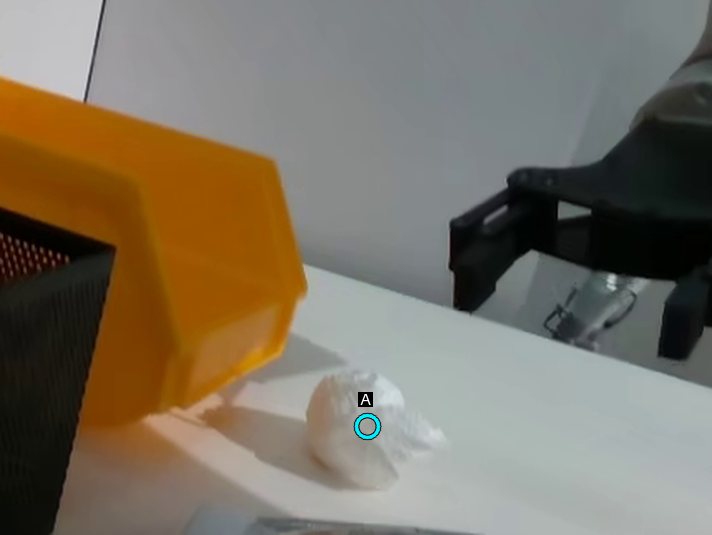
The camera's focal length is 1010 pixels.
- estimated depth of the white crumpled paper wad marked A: 434 mm
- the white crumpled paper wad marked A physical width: 53 mm
